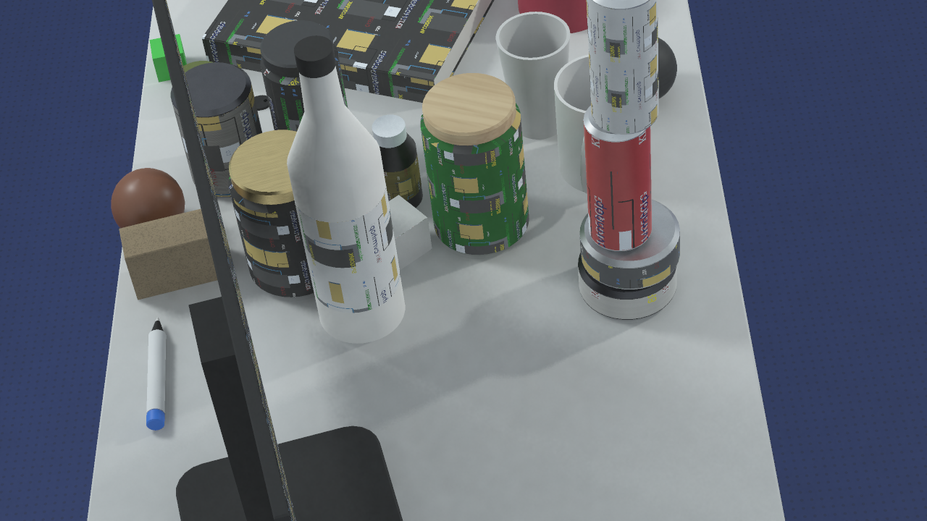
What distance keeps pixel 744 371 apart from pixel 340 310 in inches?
13.54

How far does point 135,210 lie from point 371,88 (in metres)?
0.287

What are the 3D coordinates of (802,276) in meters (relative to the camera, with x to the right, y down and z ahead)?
(0.497, 0.023, 2.711)

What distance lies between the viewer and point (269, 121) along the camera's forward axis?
1.808 meters

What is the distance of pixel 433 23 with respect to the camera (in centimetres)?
184.0

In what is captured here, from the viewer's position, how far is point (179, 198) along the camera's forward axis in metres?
1.681

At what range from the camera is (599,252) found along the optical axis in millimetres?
1555

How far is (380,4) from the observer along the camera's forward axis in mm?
1867

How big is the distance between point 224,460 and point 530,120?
0.452 m

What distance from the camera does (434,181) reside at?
161.2 cm

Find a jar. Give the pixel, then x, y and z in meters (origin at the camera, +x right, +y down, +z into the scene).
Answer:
(475, 163), at (0.010, -0.082, 1.571)

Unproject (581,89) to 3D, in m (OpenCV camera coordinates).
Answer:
(0.109, -0.158, 1.707)

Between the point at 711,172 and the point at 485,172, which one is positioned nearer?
the point at 485,172

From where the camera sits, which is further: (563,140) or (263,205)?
(563,140)

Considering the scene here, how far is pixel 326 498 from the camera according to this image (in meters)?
1.478

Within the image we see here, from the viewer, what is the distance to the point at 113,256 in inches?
112.54

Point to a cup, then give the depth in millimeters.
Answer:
[534, 66], 1680 millimeters

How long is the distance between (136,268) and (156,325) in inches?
2.18

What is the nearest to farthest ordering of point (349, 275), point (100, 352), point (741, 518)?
point (741, 518) < point (349, 275) < point (100, 352)
